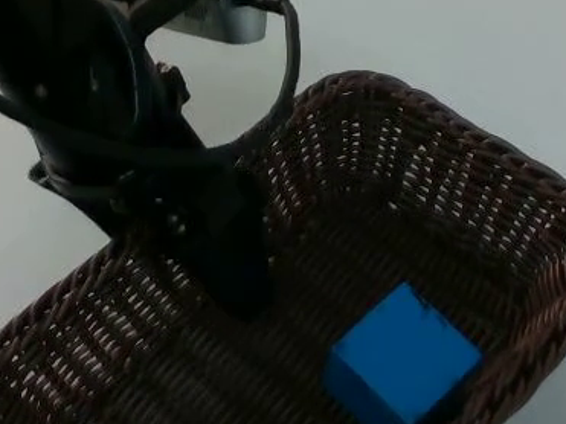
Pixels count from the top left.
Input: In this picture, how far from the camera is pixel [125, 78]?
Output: 36.9 cm
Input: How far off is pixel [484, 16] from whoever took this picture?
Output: 63.5 cm
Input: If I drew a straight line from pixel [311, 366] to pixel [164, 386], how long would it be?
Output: 7.6 cm
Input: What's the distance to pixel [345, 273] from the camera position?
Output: 50.3 cm
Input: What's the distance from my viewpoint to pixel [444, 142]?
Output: 49.4 cm
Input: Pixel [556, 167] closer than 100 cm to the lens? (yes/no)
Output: yes
